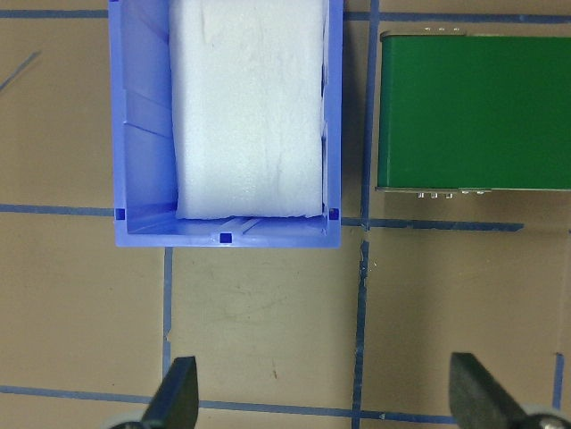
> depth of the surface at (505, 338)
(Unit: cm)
Looks like 49.4 cm.
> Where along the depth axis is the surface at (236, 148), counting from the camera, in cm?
Close to 46.0 cm.
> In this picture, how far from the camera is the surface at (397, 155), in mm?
It's about 411 mm away.
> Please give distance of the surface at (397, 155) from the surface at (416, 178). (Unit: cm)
Around 2.9 cm.
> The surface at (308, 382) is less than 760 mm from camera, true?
Yep.
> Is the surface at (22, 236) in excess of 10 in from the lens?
Yep.
